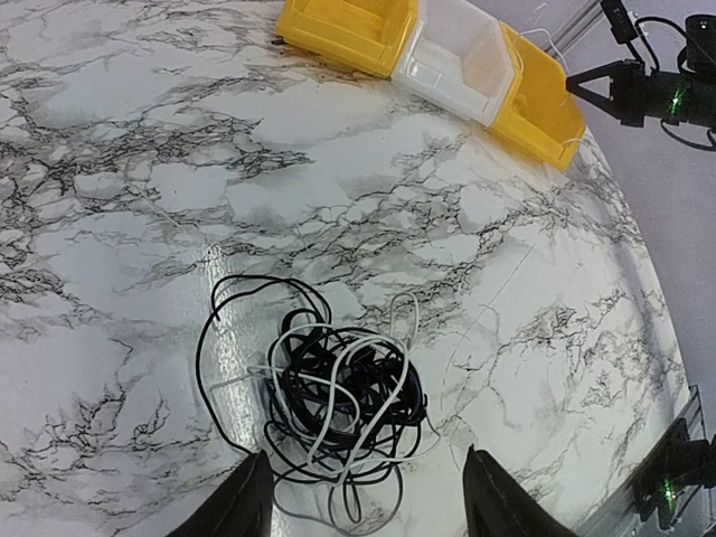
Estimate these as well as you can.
Can you tell how far pixel x=208, y=328 is from the camera?
21.5 centimeters.
What's the camera depth reading for pixel x=280, y=81?
30.8 centimeters.
Please tell me whether pixel x=573, y=217 or pixel x=356, y=364 is farther from the camera.
Pixel x=573, y=217.
what is distance of pixel x=371, y=54 to the camera
31.7 centimeters.
Is pixel x=222, y=501 or is pixel x=448, y=95 the farther one from the camera?
Pixel x=448, y=95.
